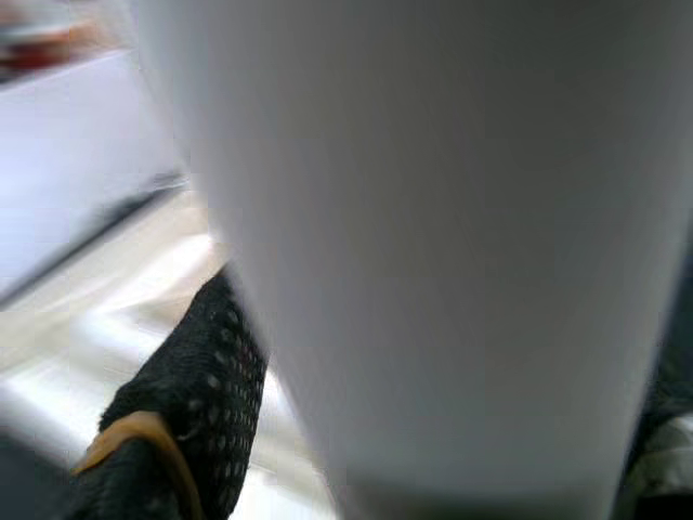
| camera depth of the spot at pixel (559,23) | 1.5 in. |
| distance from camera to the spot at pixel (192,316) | 2.7 in. |
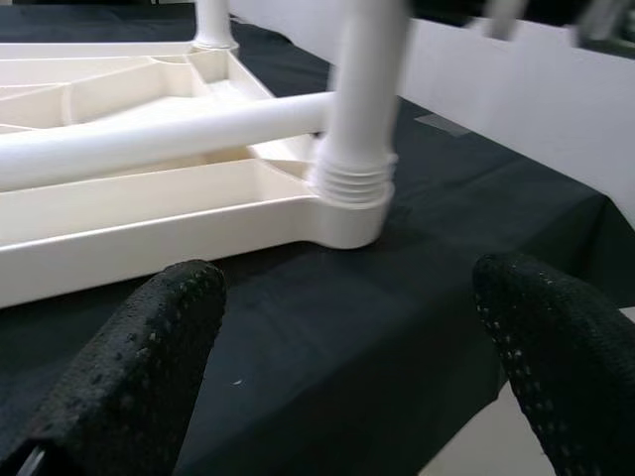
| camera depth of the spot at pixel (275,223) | 10.1 in. |
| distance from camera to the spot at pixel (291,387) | 7.8 in. |
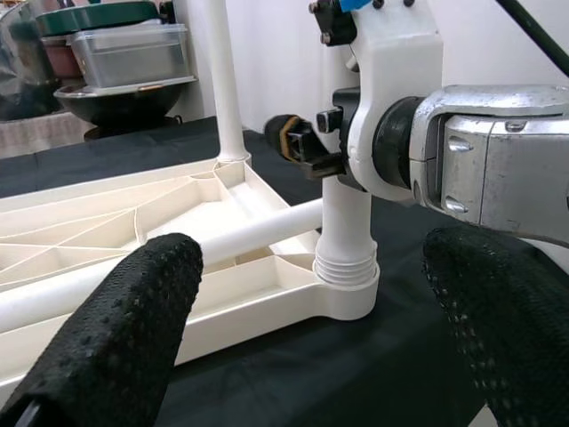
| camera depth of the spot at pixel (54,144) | 39.7 in. |
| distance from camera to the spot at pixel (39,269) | 13.4 in. |
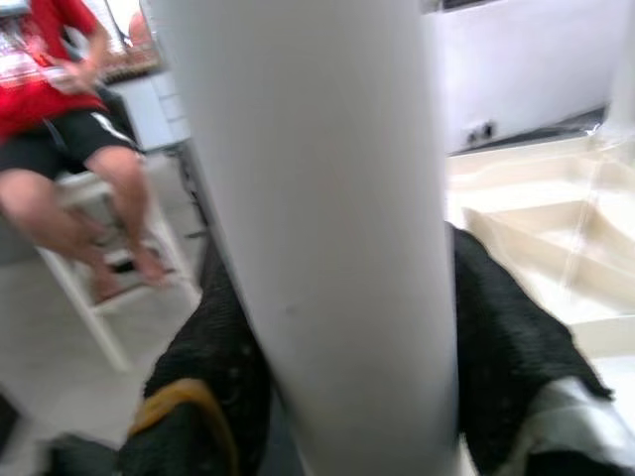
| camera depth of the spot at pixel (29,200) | 35.2 in. |
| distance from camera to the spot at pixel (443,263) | 2.2 in. |
